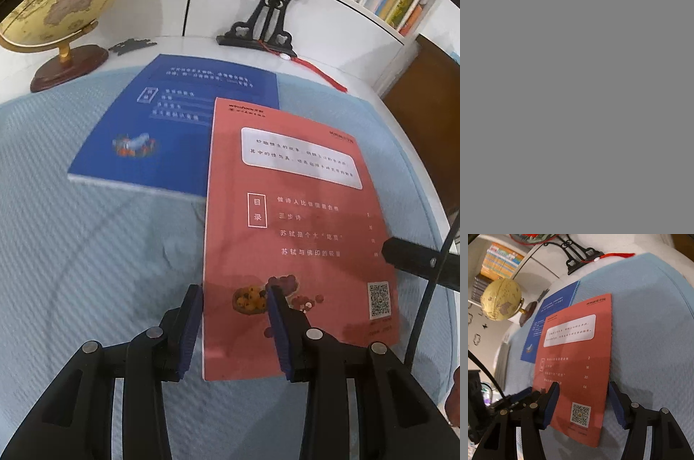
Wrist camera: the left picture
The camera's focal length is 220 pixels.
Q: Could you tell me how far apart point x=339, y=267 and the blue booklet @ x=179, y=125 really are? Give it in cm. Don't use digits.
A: sixteen centimetres
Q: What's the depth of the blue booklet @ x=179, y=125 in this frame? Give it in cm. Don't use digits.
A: sixteen centimetres
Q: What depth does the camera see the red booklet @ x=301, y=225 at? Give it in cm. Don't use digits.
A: fifteen centimetres
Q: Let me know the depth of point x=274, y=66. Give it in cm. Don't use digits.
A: twenty-eight centimetres
